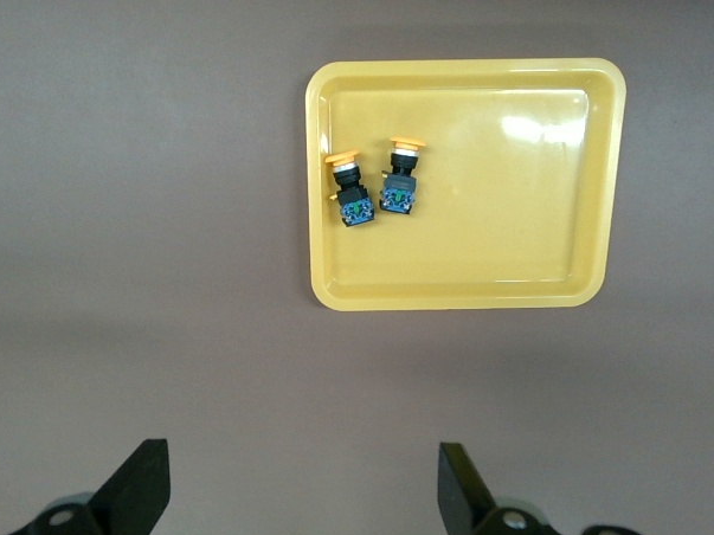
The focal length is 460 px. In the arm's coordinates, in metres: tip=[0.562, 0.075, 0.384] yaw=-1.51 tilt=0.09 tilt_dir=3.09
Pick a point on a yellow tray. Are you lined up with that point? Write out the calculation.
Yellow tray: pixel (513, 213)
Where the gripper would land: (328, 272)
Gap right in the image ≈ 0.213 m
Gap up in the image ≈ 0.065 m
Image right, in the arm's axes = (cos(yaw), sin(yaw)) = (cos(-1.51), sin(-1.51)) = (0.061, -0.998)
Image up, in the arm's axes = (-sin(yaw), cos(yaw)) = (0.998, 0.061)
Move = gap right × image right + gap up × image up = 0.213 × (0.061, -0.998) + 0.065 × (0.998, 0.061) = (0.078, -0.209) m
Target = tip + move = (0.562, 0.075) + (0.078, -0.209) = (0.640, -0.134) m
Length of the move = √(0.078² + (-0.209)²) = 0.223 m
Lined up (within 0.02 m)? 0.223 ≥ 0.02, so no
